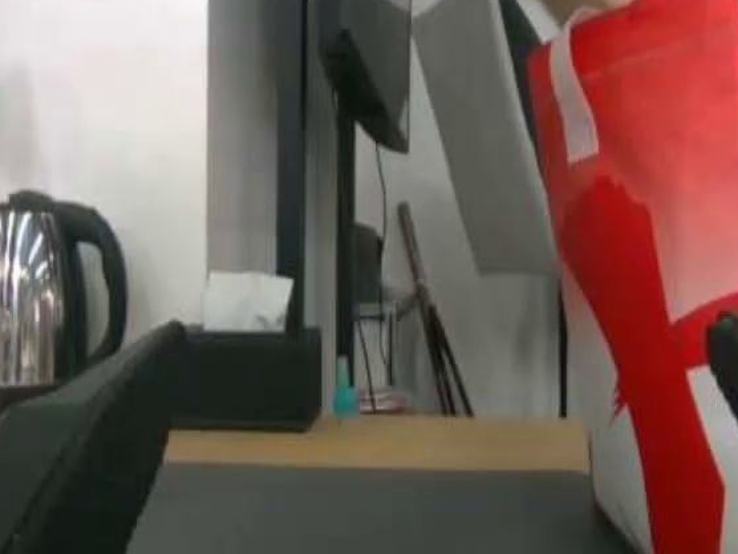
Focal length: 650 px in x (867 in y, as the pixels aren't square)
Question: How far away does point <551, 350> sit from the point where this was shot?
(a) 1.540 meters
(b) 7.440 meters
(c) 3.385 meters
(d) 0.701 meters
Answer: c

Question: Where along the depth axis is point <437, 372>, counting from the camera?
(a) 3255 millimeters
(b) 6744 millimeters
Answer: a

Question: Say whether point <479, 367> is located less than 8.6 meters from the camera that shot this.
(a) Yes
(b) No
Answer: a

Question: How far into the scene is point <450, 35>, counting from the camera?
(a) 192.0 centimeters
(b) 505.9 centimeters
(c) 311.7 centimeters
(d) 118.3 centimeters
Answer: a

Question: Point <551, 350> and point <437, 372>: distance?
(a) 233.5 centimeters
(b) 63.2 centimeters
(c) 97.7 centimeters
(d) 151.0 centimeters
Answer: b

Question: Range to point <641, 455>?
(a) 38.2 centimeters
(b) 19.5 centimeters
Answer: a

